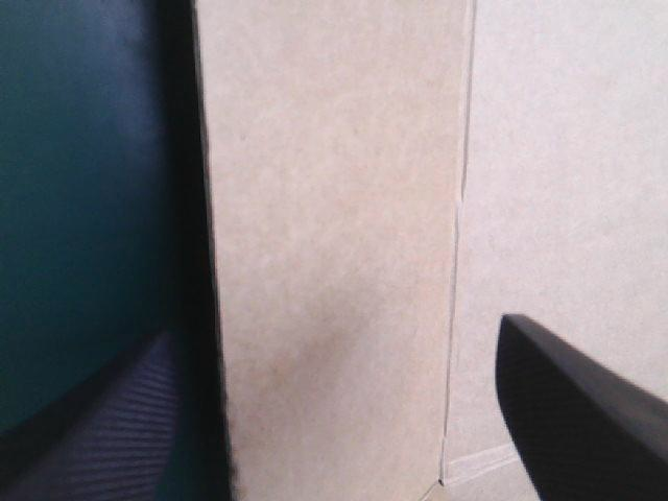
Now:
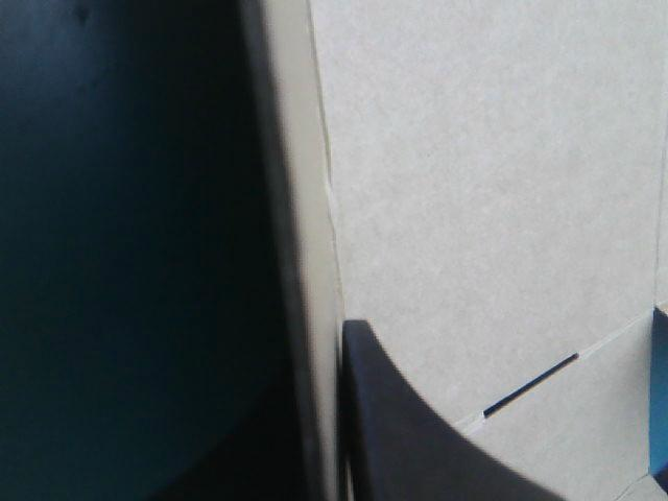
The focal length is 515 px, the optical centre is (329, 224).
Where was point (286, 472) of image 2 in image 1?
on the gripper
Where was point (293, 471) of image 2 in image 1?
on the gripper
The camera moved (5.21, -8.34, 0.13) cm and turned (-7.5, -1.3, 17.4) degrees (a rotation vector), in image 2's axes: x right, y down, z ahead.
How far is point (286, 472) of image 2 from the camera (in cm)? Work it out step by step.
Same point in image 1: it moves with the camera, so can't triangulate
Estimated depth ≈ 6.4 cm
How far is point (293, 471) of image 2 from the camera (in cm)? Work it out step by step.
Same point in image 1: it moves with the camera, so can't triangulate
Estimated depth ≈ 6.4 cm
